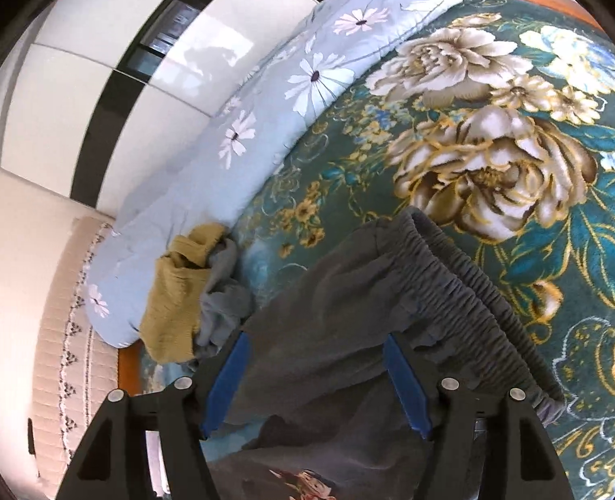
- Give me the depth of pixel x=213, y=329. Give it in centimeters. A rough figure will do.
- 39 centimeters
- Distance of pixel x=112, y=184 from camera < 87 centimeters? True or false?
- false
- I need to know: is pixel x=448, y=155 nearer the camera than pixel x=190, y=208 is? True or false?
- true
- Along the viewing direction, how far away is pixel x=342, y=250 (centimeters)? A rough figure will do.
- 24 centimeters
